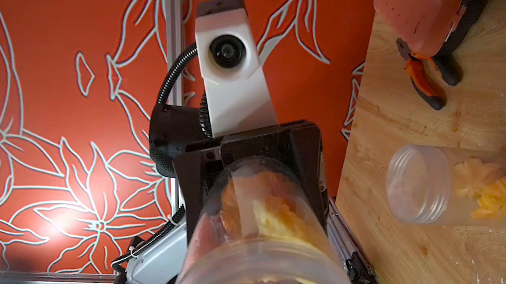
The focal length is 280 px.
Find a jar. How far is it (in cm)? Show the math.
Location: (446, 185)
Opposite edges: (474, 224), (479, 151)
Apparent span = √((479 - 474)² + (224 - 151)²) = 73 px
Real span ≈ 6.1 cm
Distance from the camera = focal length · real span / apparent span = 280 · 6.1 / 73 = 23.4 cm
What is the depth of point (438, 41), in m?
0.341
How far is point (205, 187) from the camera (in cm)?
17.4
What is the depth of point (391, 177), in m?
0.270
